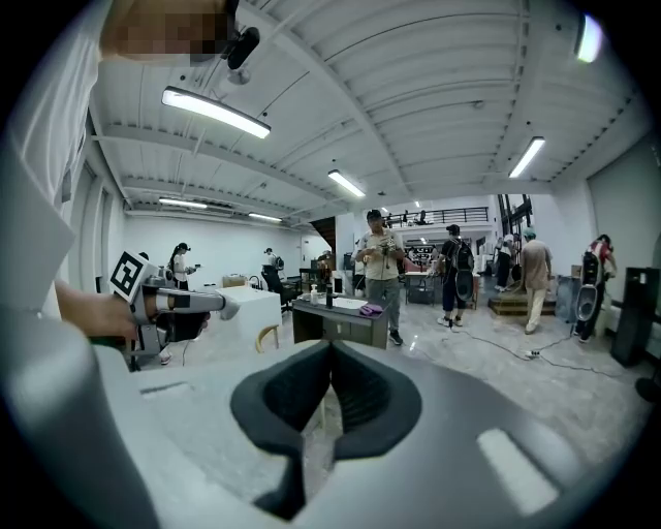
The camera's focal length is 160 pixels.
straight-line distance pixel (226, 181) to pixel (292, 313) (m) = 3.34
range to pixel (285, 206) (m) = 4.74
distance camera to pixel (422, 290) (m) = 3.60
